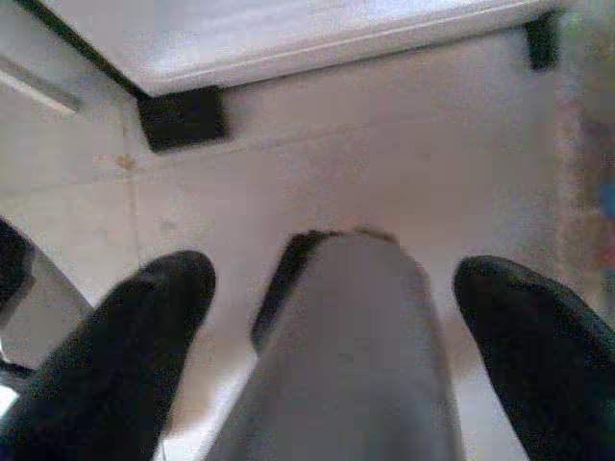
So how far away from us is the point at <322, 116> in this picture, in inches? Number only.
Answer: 21.2
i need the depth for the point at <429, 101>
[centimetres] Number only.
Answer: 53.0
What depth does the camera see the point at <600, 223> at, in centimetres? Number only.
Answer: 48.8
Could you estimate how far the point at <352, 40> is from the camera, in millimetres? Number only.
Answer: 457
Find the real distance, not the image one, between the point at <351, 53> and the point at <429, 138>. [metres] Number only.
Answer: 0.155
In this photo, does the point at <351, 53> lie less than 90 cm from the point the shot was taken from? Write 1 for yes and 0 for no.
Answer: 1
